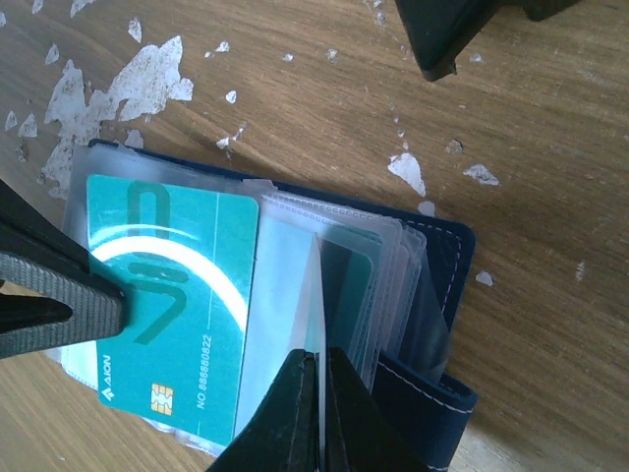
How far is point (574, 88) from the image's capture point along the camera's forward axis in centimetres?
8.9

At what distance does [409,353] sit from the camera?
0.104 metres

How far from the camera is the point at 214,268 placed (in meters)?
0.116

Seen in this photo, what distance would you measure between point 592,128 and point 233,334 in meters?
0.109

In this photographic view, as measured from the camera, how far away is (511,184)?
9.6cm

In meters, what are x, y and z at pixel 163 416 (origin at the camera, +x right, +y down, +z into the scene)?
(-0.053, 0.062, 0.132)

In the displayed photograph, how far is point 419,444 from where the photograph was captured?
0.311 feet

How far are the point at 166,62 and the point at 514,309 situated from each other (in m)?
0.146

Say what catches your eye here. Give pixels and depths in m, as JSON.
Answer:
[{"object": "teal card", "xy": [187, 285], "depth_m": 0.120}]

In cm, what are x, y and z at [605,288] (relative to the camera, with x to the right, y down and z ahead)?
(6.7, 1.2, 8.8)

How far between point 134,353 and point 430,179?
4.36 inches

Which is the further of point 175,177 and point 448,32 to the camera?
point 175,177

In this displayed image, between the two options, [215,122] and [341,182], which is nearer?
[341,182]

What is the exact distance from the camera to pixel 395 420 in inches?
3.83

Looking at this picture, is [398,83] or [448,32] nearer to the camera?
[448,32]

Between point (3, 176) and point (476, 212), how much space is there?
0.234m

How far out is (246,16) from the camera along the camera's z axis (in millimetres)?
129

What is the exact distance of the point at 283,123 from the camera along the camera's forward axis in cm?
12.4
